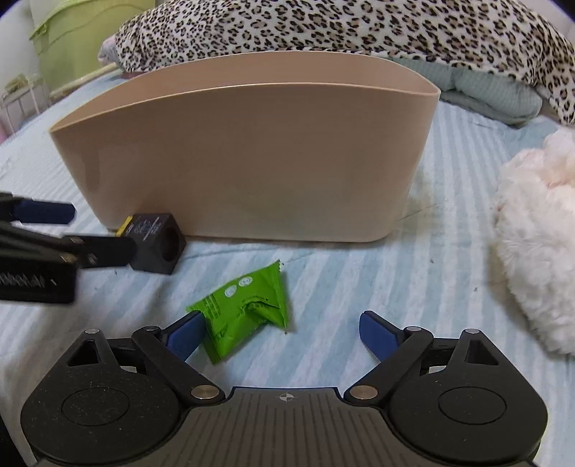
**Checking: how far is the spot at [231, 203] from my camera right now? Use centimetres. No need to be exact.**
17

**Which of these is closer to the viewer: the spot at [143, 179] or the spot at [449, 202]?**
spot at [143, 179]

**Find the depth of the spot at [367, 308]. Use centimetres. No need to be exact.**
16

